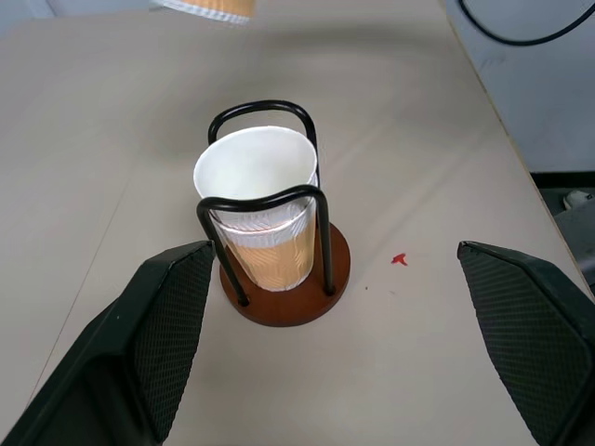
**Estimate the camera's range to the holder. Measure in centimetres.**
About 28.0 cm.

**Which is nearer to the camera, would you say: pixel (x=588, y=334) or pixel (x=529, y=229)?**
Pixel (x=588, y=334).

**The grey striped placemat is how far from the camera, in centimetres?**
No grey striped placemat in view.

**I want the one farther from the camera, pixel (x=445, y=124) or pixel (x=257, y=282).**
Pixel (x=445, y=124).

